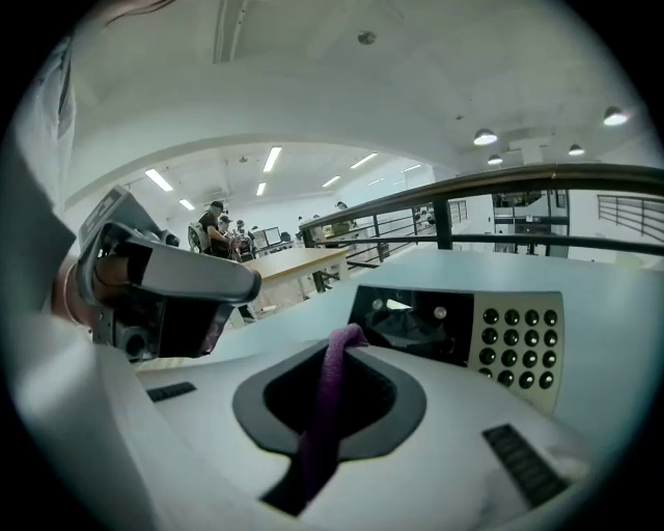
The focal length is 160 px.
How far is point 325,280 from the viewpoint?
1978 mm

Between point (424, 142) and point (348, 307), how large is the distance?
4.33m

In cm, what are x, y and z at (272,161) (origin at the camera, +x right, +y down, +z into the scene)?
(-144.1, -239.2, 321.9)

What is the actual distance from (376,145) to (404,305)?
3.03 metres

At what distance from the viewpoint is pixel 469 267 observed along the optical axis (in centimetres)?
34.1

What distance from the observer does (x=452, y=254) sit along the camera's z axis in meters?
0.46

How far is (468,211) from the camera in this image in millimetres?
4844

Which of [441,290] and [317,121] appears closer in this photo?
[441,290]

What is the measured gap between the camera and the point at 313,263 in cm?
90.6

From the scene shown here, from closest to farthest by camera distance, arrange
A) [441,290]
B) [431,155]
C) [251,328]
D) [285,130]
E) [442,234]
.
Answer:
[441,290] < [251,328] < [442,234] < [285,130] < [431,155]

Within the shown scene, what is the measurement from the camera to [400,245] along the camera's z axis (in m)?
3.10

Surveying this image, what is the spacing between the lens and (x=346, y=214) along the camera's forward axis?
1.08m

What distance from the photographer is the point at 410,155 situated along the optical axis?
2771 mm

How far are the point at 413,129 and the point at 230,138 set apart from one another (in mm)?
3381

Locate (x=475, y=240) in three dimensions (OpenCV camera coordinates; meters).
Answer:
(0.568, -0.086, 0.494)

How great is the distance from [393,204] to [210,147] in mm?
1991

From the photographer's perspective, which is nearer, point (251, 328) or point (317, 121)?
point (251, 328)

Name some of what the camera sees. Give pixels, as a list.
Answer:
- cloth (324, 410)
